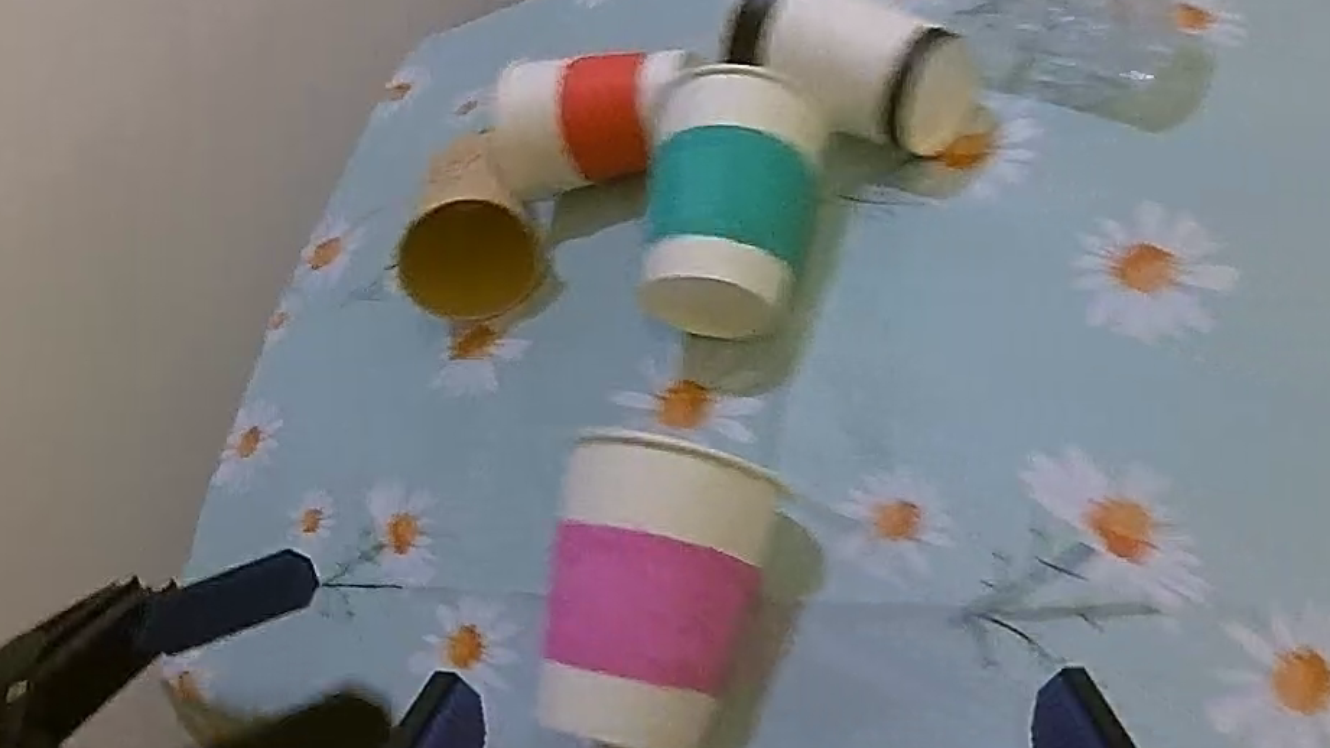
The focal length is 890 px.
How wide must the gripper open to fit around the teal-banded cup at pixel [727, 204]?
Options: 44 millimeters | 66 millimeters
66 millimeters
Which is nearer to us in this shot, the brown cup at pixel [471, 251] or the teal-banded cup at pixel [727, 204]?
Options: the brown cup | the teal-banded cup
the teal-banded cup
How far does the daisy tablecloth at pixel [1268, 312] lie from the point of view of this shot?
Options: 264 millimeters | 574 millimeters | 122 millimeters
264 millimeters
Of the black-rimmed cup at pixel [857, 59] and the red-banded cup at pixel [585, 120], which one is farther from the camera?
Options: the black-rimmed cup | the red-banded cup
the red-banded cup
